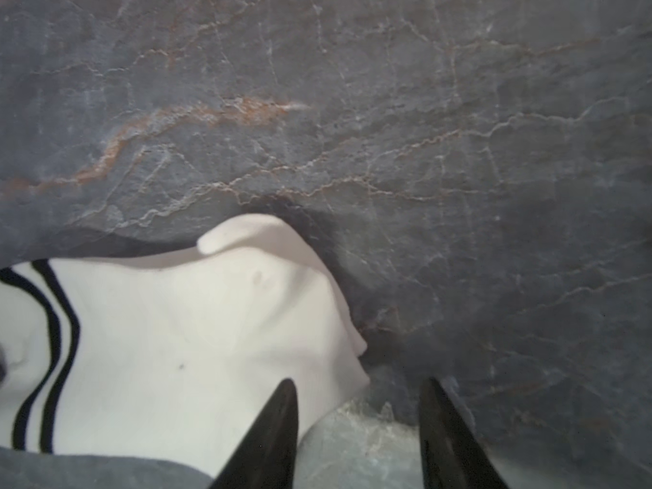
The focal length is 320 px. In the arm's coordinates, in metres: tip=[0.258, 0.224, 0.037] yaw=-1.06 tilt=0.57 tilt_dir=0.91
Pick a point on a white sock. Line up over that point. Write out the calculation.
White sock: at (152, 348)
Spot straight below the gripper: (374, 365)
Gap right in the image: about -0.093 m
Gap up in the image: about -0.001 m
Image right, in the arm's axes = (cos(yaw), sin(yaw)) = (cos(-1.06), sin(-1.06)) = (0.489, -0.872)
Image up, in the arm's axes = (-sin(yaw), cos(yaw)) = (0.872, 0.489)
Move = gap right * image right + gap up * image up = -0.093 * (0.489, -0.872) + (-0.001) * (0.872, 0.489) = (-0.046, 0.081) m
New position = tip + move = (0.258, 0.224) + (-0.046, 0.081) = (0.212, 0.305) m
Length of the move = sqrt((-0.046)^2 + 0.081^2) = 0.093 m
Already lined up (within 0.02 m)? 0.093 >= 0.02, so no
